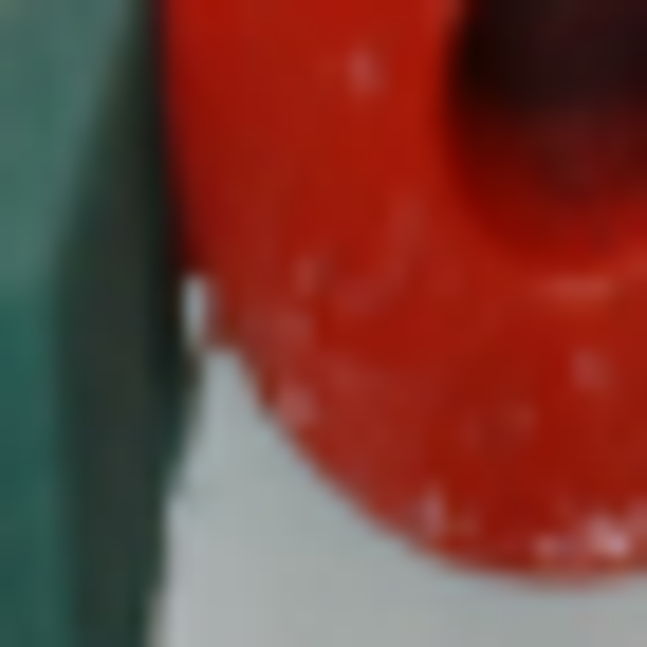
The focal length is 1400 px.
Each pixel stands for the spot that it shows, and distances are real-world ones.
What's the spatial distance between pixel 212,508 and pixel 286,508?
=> 0.019 metres
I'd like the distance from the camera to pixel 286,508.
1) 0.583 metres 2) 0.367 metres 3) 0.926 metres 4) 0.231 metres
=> 2) 0.367 metres
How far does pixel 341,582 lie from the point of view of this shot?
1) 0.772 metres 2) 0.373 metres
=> 2) 0.373 metres
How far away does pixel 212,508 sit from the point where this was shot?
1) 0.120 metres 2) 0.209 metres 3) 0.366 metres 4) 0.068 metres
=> 3) 0.366 metres
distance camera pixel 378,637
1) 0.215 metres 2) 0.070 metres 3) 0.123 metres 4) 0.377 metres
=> 4) 0.377 metres
